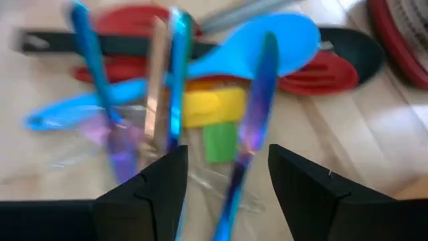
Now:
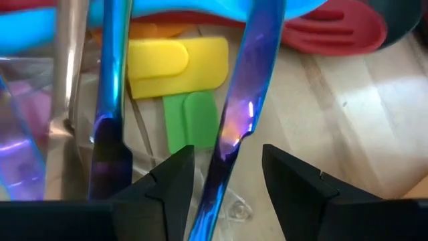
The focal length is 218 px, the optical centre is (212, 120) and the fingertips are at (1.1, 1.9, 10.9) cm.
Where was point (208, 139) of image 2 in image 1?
[231, 154]
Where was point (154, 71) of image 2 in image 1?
[198, 111]
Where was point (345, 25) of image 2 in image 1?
[329, 73]
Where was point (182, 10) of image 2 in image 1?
[214, 73]
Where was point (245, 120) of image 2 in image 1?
[254, 138]
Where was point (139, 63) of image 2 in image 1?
[189, 106]
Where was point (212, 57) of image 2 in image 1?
[234, 100]
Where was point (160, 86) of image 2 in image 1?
[201, 120]
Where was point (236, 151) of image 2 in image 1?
[247, 159]
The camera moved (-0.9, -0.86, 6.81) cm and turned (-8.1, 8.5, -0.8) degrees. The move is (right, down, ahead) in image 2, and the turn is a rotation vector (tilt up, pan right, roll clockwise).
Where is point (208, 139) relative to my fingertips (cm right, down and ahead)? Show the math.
Same point in image 1: (231, 154)
Lens distortion: small
Without the rotation = (231, 154) rotated by (8.1, -8.5, 0.8) degrees = (198, 123)
Disparity in y = 123 - 139 = -16 px
Pixels from centre = 123 - 120 = 3 px
Depth = (focal length * move down - pixels from centre * move ahead) / disparity = (218 * (-0.86) - 3 * 6.81) / (-16) = (-187.48 - 20.43) / (-16) = -207.91 / (-16) = 13.0 cm
Right of the camera = (x - centre x) * depth / focal length = (208 - 212) * 13.0 / 218 = -0.2 cm
Down from the camera = (y - centre y) * depth / focal length = (139 - 120) * 13.0 / 218 = 1.1 cm
From the fingertips = (right, down, depth) - fingertips = (-0.2, 1.1, 13.0) - (1.1, 1.9, 10.9) = (-1.3, -0.8, 2.1) cm
Is that point where the fingertips would close? no
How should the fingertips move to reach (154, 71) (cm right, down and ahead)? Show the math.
Same point in image 1: (198, 111)
Lens distortion: small
Without the rotation = (198, 111) rotated by (8.1, -8.5, 0.8) degrees = (165, 79)
Disparity in x = 165 - 154 = 11 px
Pixels from centre = 165 - 212 = -47 px
Depth = (focal length * move right - pixels from centre * move ahead) / disparity = (218 * (-0.9) - (-47) * 6.81) / 11 = (-196.2 - (-320.07)) / 11 = 123.87 / 11 = 11.3 cm
Right of the camera = (x - centre x) * depth / focal length = (154 - 212) * 11.3 / 218 = -3.0 cm
Down from the camera = (y - centre y) * depth / focal length = (71 - 120) * 11.3 / 218 = -2.5 cm
From the fingertips = (right, down, depth) - fingertips = (-3.0, -2.5, 11.3) - (1.1, 1.9, 10.9) = (-4.1, -4.4, 0.4) cm
Is that point where the fingertips would close? no
